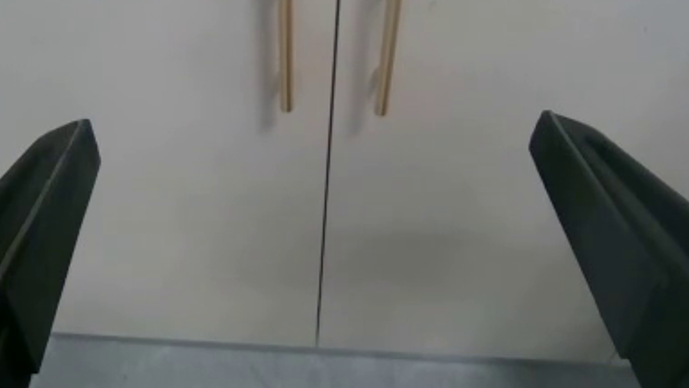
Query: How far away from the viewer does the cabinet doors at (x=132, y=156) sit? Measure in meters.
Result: Around 0.545 m.
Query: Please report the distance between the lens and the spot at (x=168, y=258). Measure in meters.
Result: Around 0.665 m.
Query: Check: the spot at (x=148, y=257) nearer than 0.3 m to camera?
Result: No.
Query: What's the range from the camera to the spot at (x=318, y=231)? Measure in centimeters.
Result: Around 64.1 cm.
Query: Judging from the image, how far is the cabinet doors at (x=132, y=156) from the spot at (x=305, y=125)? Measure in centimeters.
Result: Around 17.2 cm.
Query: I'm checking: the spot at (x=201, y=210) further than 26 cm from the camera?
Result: Yes.
